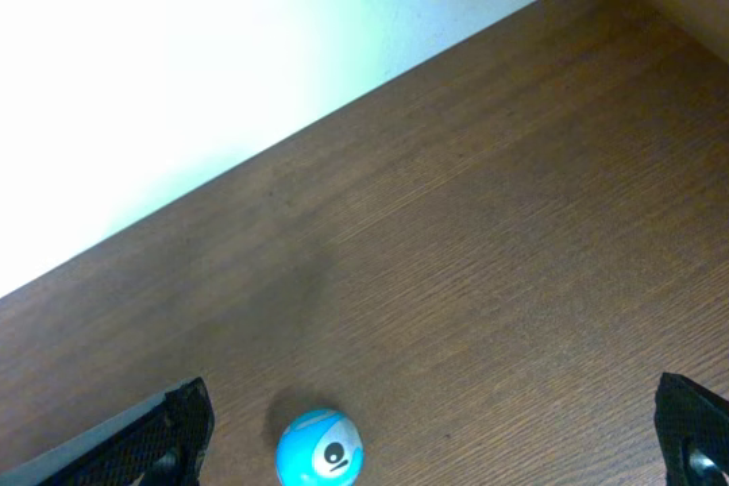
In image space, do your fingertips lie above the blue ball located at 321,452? yes
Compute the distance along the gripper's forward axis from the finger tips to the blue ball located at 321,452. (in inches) approximately 5.0 in
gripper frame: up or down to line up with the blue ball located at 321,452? down
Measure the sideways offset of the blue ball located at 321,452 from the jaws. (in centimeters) 6.5 cm to the left
